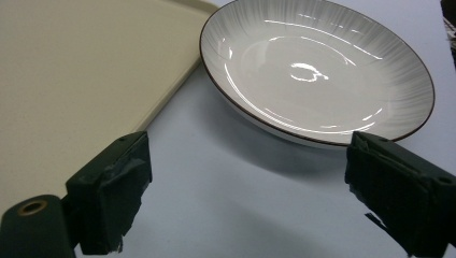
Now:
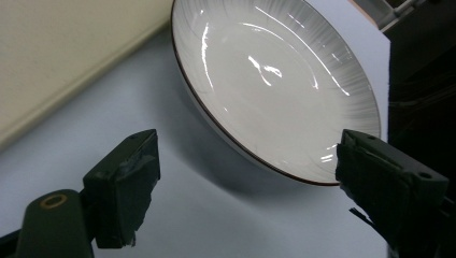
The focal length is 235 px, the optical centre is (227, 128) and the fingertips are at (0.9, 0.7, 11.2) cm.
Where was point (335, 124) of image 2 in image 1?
[380, 94]
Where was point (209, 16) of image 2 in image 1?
[231, 40]
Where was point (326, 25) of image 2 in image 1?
[343, 10]
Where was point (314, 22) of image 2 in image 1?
[330, 12]
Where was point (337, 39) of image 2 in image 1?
[359, 17]
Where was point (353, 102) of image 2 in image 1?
[396, 68]
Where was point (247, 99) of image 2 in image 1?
[282, 96]
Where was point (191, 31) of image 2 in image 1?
[219, 56]
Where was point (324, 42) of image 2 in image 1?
[347, 25]
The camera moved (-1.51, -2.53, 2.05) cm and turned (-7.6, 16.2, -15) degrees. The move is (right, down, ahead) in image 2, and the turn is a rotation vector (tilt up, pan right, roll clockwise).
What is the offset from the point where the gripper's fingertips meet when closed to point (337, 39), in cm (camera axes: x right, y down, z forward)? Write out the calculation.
In image 1: (359, 17)
Lens distortion: small
With the camera's turn undone = (359, 17) rotated by (7.6, -16.2, 15) degrees = (313, 22)
Shift in x = 313 - 337 = -24 px
Pixels from centre = 313 - 227 = 86 px
Depth = (focal length * move right - pixels from centre * move ahead) / shift = (235 * (-1.51) - 86 * 2.05) / (-24) = (-354.85 - 176.3) / (-24) = -531.15 / (-24) = 22.1 cm
Right of the camera = (x - centre x) * depth / focal length = (337 - 227) * 22.1 / 235 = 10.3 cm
Down from the camera = (y - centre y) * depth / focal length = (39 - 128) * 22.1 / 235 = -8.4 cm
From the fingertips = (right, down, depth) - fingertips = (10.3, -8.4, 22.1) - (0.9, 0.7, 11.2) = (9.4, -9.1, 10.9) cm
Between the fingers? no
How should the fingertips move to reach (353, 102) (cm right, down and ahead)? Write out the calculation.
In image 1: (396, 68)
Lens distortion: small
With the camera's turn undone = (396, 68) rotated by (7.6, -16.2, 15) degrees = (326, 78)
Shift in x = 326 - 353 = -27 px
Pixels from centre = 326 - 227 = 99 px
Depth = (focal length * move right - pixels from centre * move ahead) / shift = (235 * (-1.51) - 99 * 2.05) / (-27) = (-354.85 - 202.95) / (-27) = -557.8 / (-27) = 20.7 cm
Right of the camera = (x - centre x) * depth / focal length = (353 - 227) * 20.7 / 235 = 11.1 cm
Down from the camera = (y - centre y) * depth / focal length = (102 - 128) * 20.7 / 235 = -2.3 cm
From the fingertips = (right, down, depth) - fingertips = (11.1, -2.3, 20.7) - (0.9, 0.7, 11.2) = (10.2, -3.0, 9.5) cm
Between the fingers? no
